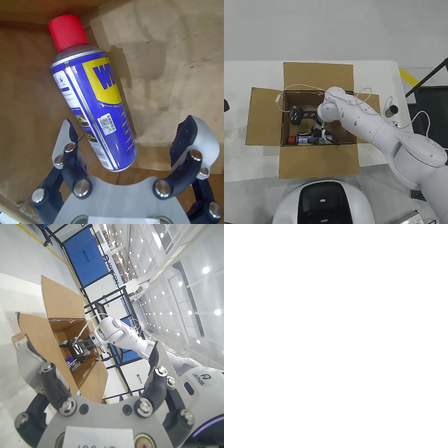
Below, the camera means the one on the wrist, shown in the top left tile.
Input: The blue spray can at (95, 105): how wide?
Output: 58 mm
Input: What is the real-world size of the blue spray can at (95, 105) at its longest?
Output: 189 mm
